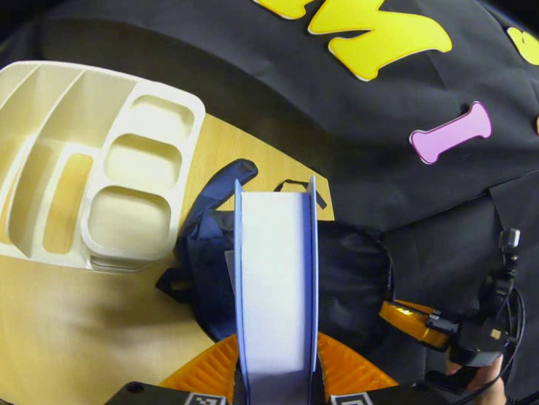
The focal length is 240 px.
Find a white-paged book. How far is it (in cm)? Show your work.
Position in the image: (275, 215)
Edge pixels: (235, 310), (317, 310)
Apparent size = 317 - 235 = 82 px
Real size ~ 3.8 cm
Distance from the camera = focal length * real size / apparent size = 240 * 3.8 / 82 = 11.1 cm
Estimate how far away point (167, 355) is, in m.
0.306
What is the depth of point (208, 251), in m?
0.365
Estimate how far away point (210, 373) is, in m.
0.089
